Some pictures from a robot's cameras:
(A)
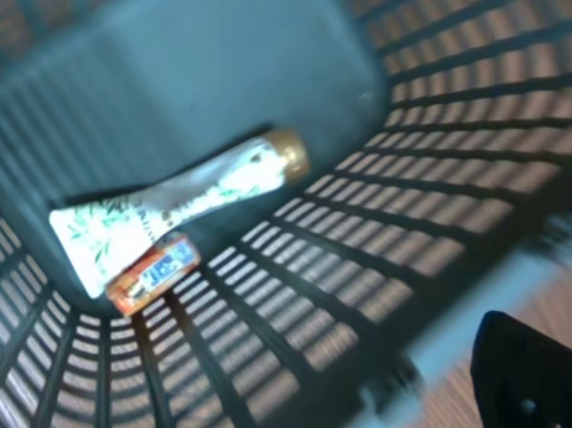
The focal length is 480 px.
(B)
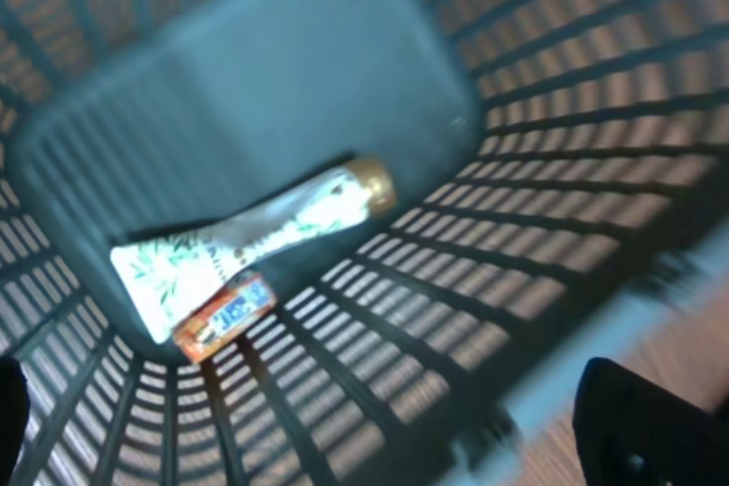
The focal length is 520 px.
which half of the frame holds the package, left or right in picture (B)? Left
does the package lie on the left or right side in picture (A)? Left
